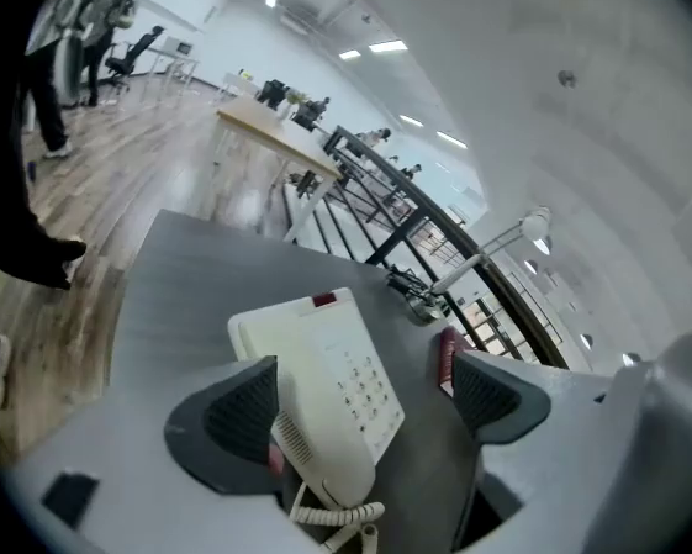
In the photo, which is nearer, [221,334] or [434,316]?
[221,334]

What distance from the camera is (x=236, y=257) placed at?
272mm

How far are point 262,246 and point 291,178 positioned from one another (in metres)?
2.444

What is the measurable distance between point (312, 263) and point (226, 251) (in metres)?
0.167

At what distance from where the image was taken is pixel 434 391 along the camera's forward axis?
33.3 centimetres

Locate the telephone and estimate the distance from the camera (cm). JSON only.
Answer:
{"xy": [338, 348], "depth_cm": 20.3}

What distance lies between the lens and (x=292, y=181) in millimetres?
2268

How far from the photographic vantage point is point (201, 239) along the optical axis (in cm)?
24.5

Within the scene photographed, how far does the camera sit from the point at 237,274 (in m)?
0.256

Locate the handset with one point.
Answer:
(322,471)

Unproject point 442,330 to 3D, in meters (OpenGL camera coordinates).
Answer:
(0.309, -0.177, -0.551)

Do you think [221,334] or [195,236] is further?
[195,236]

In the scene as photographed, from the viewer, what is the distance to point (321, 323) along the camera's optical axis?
20.2 centimetres

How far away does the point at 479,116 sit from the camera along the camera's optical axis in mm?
1710

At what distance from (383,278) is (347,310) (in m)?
0.313

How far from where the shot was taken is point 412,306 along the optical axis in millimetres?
527

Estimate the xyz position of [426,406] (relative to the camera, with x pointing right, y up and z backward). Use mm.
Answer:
(144, -245, -293)

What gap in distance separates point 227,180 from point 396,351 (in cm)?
214.8

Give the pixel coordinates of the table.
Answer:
(178,274)

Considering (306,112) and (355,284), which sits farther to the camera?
(306,112)
